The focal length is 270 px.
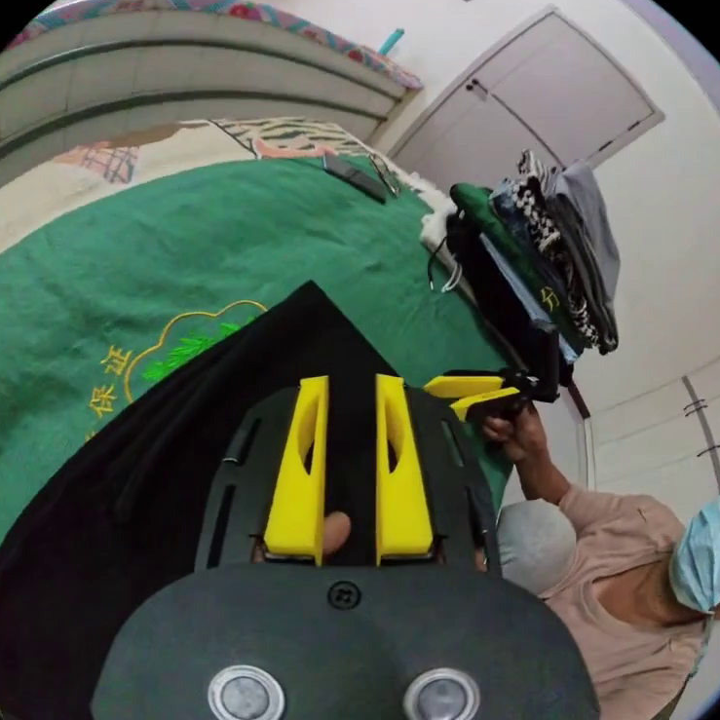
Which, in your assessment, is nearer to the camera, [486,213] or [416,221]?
[486,213]

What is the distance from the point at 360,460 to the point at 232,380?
141 millimetres

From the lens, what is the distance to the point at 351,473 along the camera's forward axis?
9.59 inches

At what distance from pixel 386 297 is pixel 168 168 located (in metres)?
0.377

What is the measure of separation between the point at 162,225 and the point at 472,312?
54.6 centimetres

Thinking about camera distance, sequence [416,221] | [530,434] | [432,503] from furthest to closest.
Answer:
[416,221]
[530,434]
[432,503]

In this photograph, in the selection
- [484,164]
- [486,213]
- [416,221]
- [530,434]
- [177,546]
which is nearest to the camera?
[177,546]

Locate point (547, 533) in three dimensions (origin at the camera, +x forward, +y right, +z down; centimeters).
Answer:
(28.8, 27.2, 24.0)

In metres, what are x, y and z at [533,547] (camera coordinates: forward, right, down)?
(0.286, 0.251, 0.258)

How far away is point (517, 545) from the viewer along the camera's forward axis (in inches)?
11.75

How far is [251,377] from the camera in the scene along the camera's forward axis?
232 mm

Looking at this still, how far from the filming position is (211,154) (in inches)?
13.37

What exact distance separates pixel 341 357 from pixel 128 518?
0.248 m

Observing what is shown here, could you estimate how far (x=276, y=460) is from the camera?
7.9 centimetres

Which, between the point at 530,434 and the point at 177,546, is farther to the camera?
the point at 530,434

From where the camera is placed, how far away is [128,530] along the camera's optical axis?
126mm

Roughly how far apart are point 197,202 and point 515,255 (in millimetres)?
503

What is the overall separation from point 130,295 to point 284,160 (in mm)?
381

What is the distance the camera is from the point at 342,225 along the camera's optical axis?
42.1 cm

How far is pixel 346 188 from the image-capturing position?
48.4 centimetres

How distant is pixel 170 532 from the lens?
144 mm

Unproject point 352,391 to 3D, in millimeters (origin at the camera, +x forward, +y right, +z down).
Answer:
(286, -8, 32)

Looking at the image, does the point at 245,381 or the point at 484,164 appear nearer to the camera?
the point at 245,381
